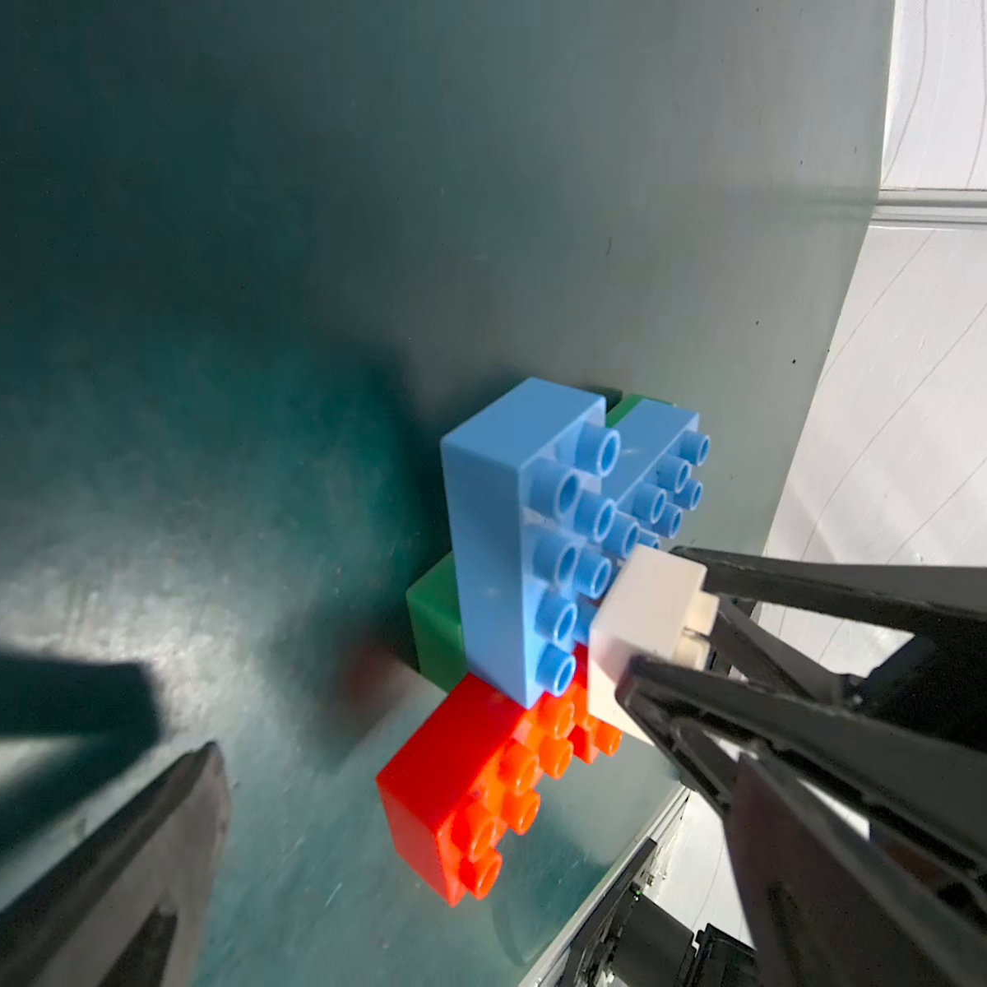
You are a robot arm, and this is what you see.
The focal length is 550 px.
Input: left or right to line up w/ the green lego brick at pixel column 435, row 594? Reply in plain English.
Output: My answer: left.
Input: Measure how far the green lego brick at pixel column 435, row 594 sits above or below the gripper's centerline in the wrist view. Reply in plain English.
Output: About 0.1 cm up.
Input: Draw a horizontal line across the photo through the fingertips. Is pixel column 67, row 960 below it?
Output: Yes.
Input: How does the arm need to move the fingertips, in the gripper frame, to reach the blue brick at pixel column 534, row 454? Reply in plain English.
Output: The move is 1.0 cm to the right, 4.6 cm up and 3.2 cm forward.
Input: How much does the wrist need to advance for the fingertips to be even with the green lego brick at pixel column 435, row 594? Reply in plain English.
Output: Estimated 5.0 cm.
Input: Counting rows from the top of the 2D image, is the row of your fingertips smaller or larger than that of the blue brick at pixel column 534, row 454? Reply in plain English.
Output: The row number is larger for the fingertips.
